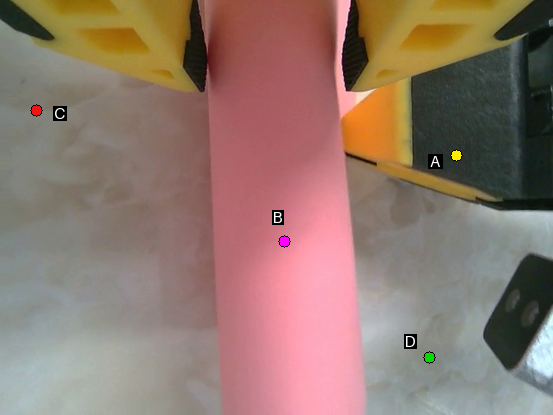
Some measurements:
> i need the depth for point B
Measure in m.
About 0.084m
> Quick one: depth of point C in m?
About 0.106m
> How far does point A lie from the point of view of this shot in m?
About 0.111m
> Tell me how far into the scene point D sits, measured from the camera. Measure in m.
About 0.211m
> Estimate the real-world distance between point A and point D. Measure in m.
About 0.155m
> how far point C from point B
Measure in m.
About 0.089m
